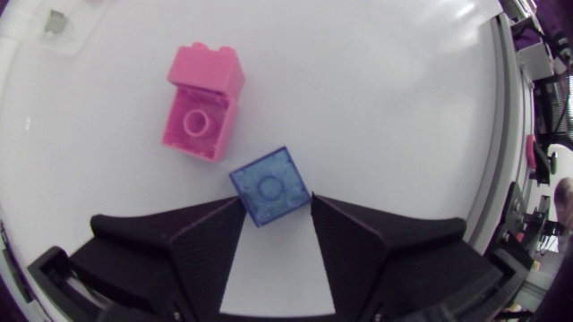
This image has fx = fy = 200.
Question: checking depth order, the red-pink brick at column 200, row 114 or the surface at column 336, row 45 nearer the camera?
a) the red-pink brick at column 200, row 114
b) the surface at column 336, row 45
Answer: a

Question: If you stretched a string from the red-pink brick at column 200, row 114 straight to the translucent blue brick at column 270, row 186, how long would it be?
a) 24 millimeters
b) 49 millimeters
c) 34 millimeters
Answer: b

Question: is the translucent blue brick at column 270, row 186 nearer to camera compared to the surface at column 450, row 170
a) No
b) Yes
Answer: b

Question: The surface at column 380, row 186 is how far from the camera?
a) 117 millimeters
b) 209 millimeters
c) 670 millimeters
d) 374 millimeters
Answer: a

